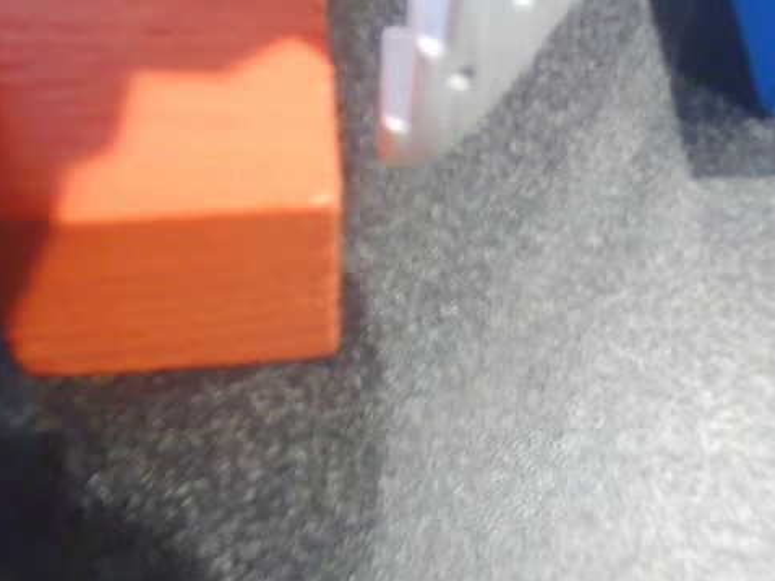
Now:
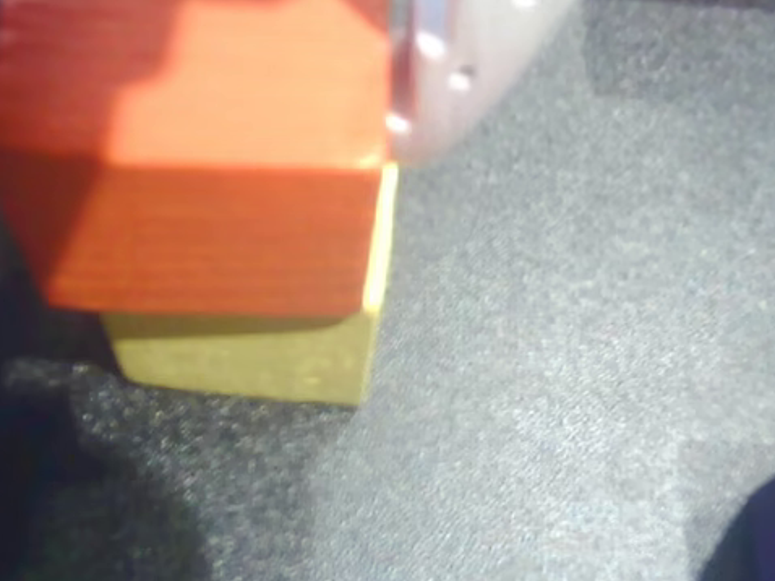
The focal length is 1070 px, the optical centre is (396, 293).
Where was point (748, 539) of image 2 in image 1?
out of view
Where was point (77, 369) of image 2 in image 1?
moved
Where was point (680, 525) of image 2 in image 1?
out of view
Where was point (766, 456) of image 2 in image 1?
out of view
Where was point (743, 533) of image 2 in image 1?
out of view
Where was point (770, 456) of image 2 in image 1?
out of view
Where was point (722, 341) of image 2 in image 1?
out of view
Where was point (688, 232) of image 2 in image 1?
out of view
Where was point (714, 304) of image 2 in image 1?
out of view
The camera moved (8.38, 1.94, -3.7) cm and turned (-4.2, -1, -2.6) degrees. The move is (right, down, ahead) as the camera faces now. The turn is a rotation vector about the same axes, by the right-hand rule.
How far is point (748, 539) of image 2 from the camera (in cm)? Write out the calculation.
In image 1: out of view, so can't triangulate
Estimated depth ≈ 12.6 cm
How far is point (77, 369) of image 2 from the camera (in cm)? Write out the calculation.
In image 1: it moved, so can't triangulate
Estimated depth ≈ 13.1 cm
